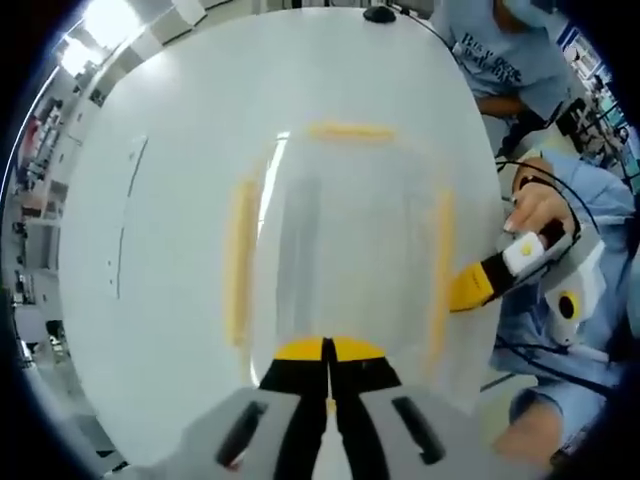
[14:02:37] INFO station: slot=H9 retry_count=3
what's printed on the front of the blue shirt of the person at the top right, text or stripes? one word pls Text
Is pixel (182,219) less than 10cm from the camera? no
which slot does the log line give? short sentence The log line gives slot H9.
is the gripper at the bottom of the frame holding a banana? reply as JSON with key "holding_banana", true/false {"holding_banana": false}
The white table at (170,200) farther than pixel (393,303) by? 3.1cm
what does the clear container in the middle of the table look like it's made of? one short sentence It looks like it's made of transparent plastic.
